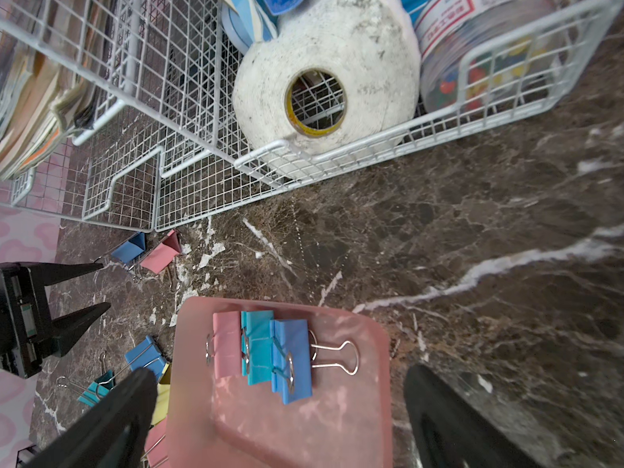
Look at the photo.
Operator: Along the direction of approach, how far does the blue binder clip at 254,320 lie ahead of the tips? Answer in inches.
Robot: about 4.0 inches
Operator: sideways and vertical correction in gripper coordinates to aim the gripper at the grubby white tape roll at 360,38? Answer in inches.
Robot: right: 1.7 inches, up: 4.3 inches
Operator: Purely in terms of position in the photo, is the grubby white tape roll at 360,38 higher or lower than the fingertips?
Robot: higher
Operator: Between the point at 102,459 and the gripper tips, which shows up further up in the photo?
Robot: the gripper tips
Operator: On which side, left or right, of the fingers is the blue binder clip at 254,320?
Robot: left
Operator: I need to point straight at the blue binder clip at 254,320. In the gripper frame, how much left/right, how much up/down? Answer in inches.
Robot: left: 0.8 inches, down: 2.8 inches
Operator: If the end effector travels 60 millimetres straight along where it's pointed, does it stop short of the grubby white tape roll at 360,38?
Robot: yes
